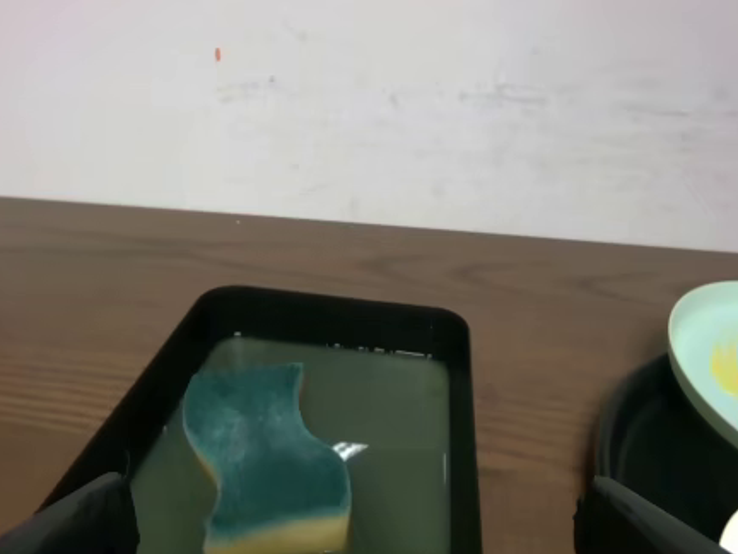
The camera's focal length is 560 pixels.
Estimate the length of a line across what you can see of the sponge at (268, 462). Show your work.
Actual span ≈ 6.2 cm
Edges: (208, 472), (333, 452)
Span in the image = √((333 − 208)² + (472 − 452)²) = 127 px
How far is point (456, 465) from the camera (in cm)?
30.5
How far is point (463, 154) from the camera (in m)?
0.55
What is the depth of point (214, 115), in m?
0.55
